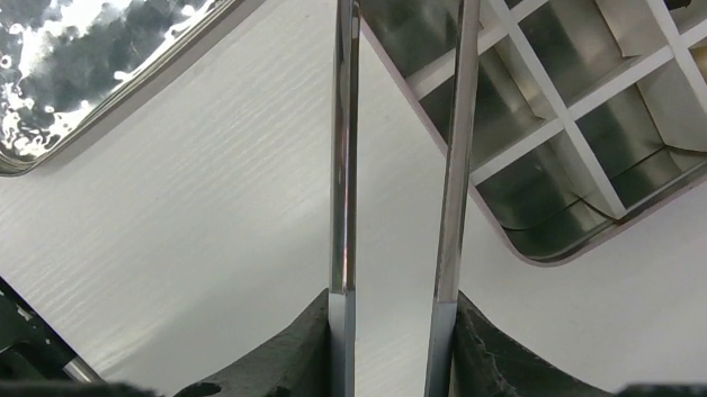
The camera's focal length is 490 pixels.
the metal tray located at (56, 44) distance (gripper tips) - 20.4 centimetres.
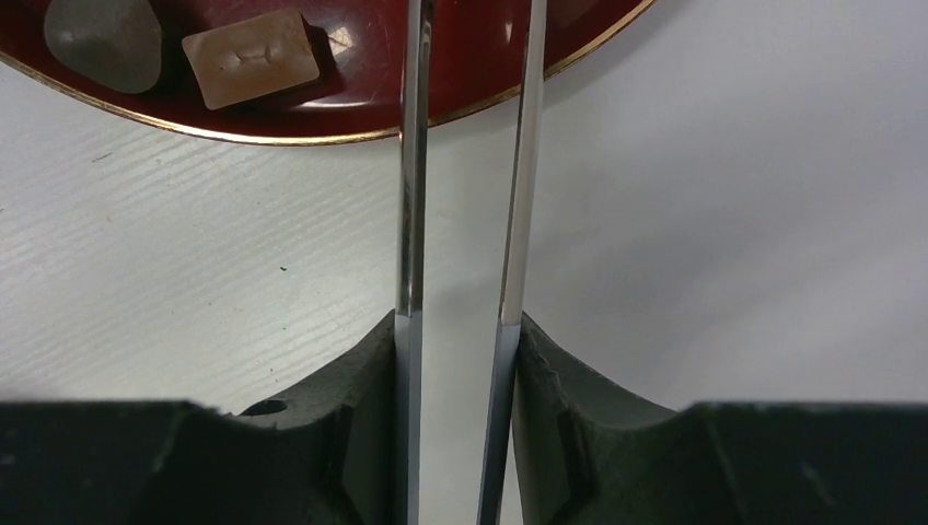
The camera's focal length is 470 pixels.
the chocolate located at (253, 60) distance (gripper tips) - 9.8 centimetres.
